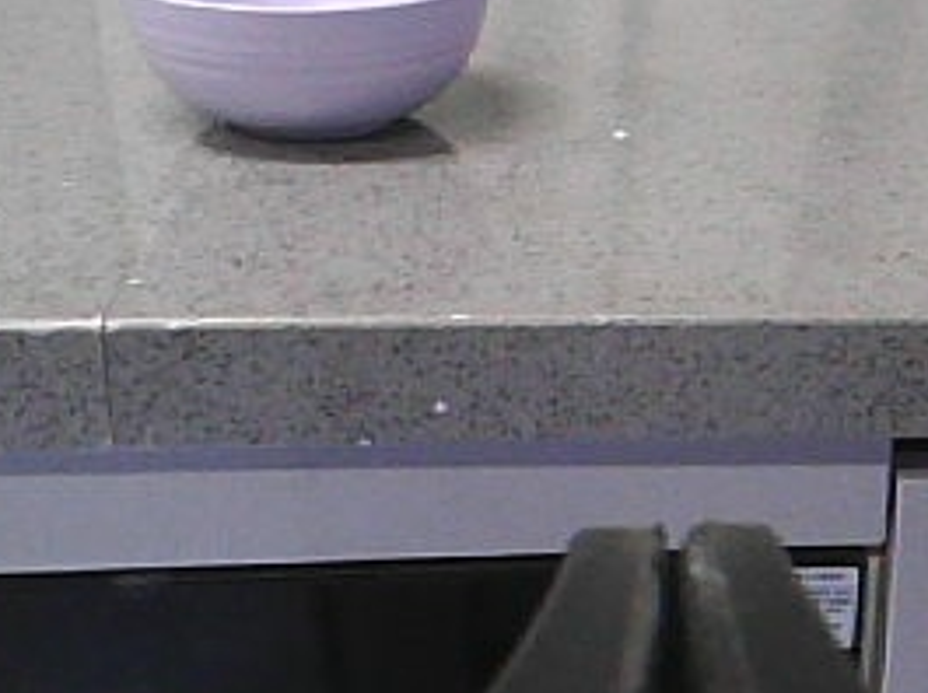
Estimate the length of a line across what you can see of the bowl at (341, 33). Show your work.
Physical size: about 11.4 cm
Endpoints: (138, 33), (478, 33)
Apparent size = 478 - 138 = 340 px
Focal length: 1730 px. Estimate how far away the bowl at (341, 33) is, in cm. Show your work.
Depth = focal length * physical size / apparent size = 1730 * 11.4 / 340 = 58.0 cm
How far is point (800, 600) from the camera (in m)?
0.103
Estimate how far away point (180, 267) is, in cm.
50.9
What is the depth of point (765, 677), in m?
0.094
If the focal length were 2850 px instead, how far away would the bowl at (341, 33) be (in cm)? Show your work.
Depth = focal length * physical size / apparent size = 2850 * 11.4 / 340 = 95.6 cm
